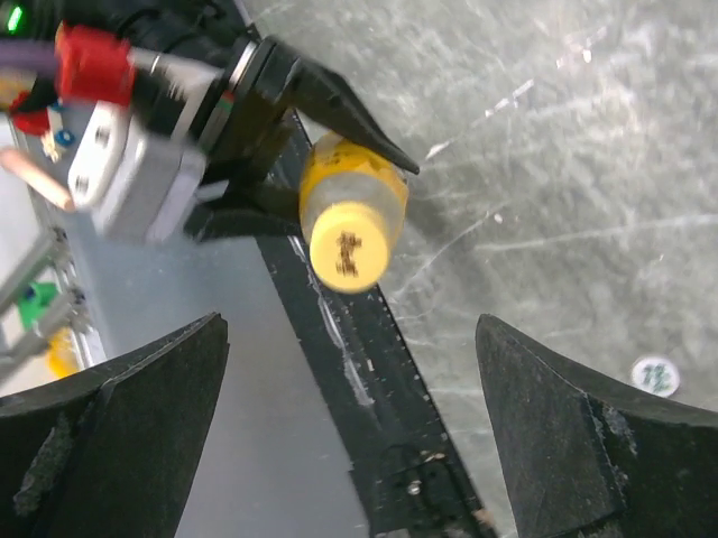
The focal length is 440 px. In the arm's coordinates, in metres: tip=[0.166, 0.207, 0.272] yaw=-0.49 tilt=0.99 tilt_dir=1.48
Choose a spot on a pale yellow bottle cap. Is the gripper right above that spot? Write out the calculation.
Pale yellow bottle cap: at (350, 247)
Spot straight below the gripper: (521, 289)
Offset right in the image ≈ -0.005 m
Offset up in the image ≈ 0.026 m
Image right, in the arm's axes = (cos(yaw), sin(yaw)) = (cos(-0.49), sin(-0.49)) = (0.882, -0.471)
Image up, in the arm's axes = (-sin(yaw), cos(yaw)) = (0.471, 0.882)
Move = offset right × image right + offset up × image up = -0.005 × (0.882, -0.471) + 0.026 × (0.471, 0.882) = (0.008, 0.025) m
New position = tip + move = (0.166, 0.207) + (0.008, 0.025) = (0.174, 0.232) m
Length of the move = √(0.008² + 0.025²) = 0.026 m
Lined up (within 0.02 m)? 0.026 ≥ 0.02, so no
